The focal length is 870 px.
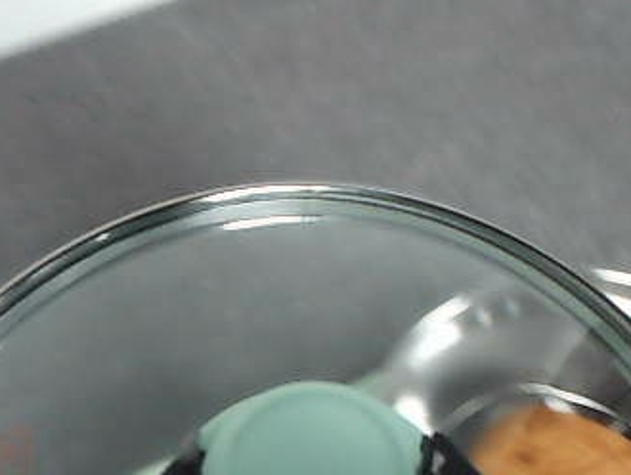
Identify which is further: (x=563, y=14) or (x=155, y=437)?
(x=563, y=14)

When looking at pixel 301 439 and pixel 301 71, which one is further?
pixel 301 71

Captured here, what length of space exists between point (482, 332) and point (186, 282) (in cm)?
6.1

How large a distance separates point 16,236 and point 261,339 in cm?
33.7

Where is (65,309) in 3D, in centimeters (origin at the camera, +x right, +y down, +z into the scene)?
(-4.9, 1.4, 16.9)

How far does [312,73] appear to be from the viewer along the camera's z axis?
0.544m

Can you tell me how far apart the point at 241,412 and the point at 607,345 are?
89 mm

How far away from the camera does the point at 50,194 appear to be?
1.607 feet

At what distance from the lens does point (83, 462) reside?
0.161m

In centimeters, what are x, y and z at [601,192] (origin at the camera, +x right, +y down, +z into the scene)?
(16.6, -2.6, 50.6)

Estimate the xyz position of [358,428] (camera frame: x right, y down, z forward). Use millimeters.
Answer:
(6, 25, 114)

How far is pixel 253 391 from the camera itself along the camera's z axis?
0.173m

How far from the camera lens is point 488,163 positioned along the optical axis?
51.3cm

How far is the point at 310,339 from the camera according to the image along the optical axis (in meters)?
0.178

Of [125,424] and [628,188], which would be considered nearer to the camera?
[125,424]

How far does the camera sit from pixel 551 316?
0.175m

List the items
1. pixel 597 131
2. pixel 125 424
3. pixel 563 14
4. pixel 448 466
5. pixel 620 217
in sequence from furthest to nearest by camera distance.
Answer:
pixel 563 14
pixel 597 131
pixel 620 217
pixel 125 424
pixel 448 466

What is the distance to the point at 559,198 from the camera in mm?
503

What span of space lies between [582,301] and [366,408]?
3.00 inches

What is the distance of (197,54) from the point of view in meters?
0.549

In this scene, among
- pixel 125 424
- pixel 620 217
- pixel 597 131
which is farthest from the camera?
pixel 597 131

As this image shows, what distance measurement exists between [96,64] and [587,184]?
0.307m

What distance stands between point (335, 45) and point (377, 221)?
39.7 centimetres
